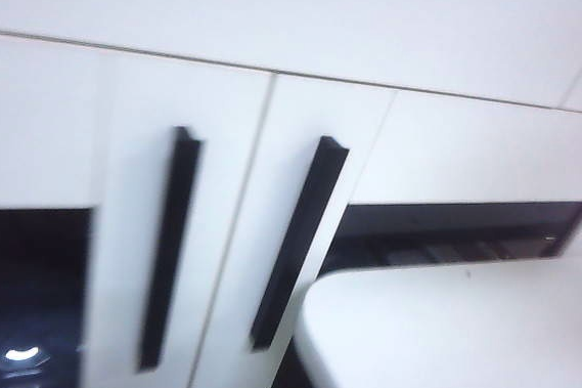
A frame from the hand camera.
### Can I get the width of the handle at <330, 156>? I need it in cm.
1.5

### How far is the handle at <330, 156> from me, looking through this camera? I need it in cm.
22.4

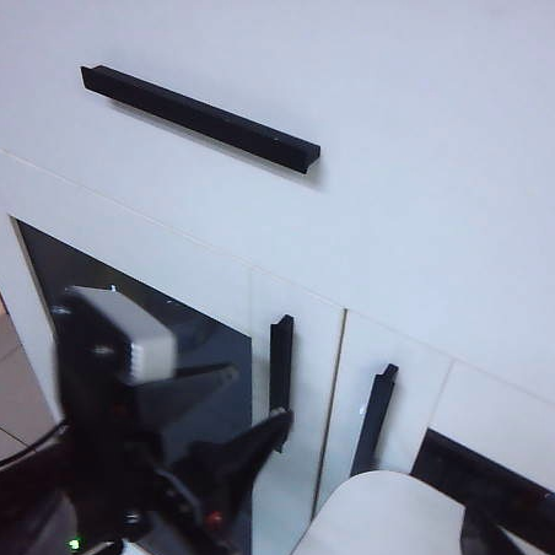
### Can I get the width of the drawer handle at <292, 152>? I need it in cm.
1.5

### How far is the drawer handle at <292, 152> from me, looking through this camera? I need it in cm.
27.0

